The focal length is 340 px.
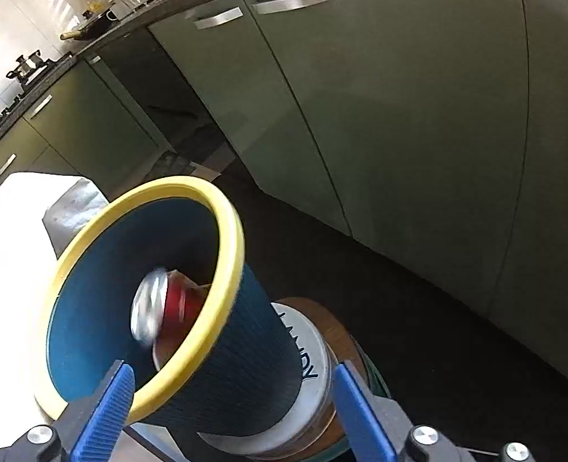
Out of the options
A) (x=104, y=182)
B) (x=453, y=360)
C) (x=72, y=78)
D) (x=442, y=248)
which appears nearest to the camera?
(x=442, y=248)

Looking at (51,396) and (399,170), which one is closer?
(51,396)

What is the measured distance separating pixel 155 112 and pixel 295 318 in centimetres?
113.5

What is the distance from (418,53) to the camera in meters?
0.34

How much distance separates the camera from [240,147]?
983 mm

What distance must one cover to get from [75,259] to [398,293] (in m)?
0.74

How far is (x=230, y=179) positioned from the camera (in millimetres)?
1333

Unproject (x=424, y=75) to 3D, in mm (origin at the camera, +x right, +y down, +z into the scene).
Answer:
(174, -192, 361)

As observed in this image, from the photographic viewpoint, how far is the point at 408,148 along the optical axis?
0.49 meters

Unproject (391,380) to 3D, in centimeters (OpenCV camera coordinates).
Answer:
(25.7, 32.9, 70.7)

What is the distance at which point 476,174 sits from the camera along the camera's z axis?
0.42 meters

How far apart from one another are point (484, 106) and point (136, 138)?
163.7 centimetres

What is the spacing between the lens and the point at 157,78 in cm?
94.6

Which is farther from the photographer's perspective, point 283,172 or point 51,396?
point 283,172

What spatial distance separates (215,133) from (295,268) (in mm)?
483

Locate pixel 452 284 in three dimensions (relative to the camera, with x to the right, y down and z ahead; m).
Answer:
(0.368, 0.102, 0.672)

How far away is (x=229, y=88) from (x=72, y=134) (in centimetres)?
109.5

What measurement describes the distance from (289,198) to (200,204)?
2.455 ft

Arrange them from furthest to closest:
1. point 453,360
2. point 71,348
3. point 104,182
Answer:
point 104,182 → point 453,360 → point 71,348

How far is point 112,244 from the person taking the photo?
0.33m

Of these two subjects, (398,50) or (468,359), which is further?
(468,359)

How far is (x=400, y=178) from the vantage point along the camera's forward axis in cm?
56.2

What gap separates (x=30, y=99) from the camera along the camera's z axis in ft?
3.89
